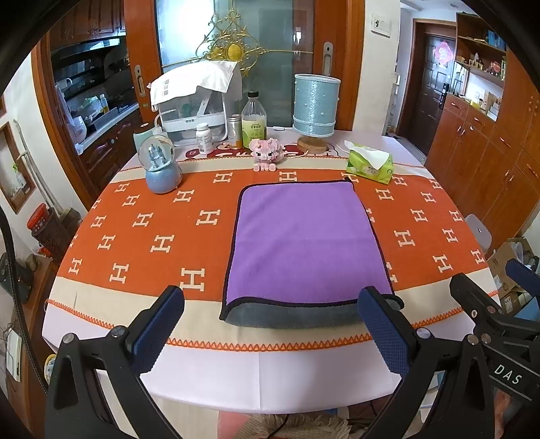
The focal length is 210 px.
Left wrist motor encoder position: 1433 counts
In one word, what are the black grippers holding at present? Nothing
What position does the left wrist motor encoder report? 1433 counts
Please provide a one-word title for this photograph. Tabletop
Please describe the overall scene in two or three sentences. A table with an orange and white covering stands in a domestic interior, with a purple cloth with a dark grey end laid out in the centre. Various containers, a bottle, a small pink plush-like item and a green tissue box are arranged along the far side of the table. Black gripper parts appear in the lower corners, and wooden cabinets and doorways are visible in the background.
In this picture, how far from the camera is the purple towel located at (304, 243) in cm? A rough figure will do. Tell me briefly. About 38 cm from the camera.
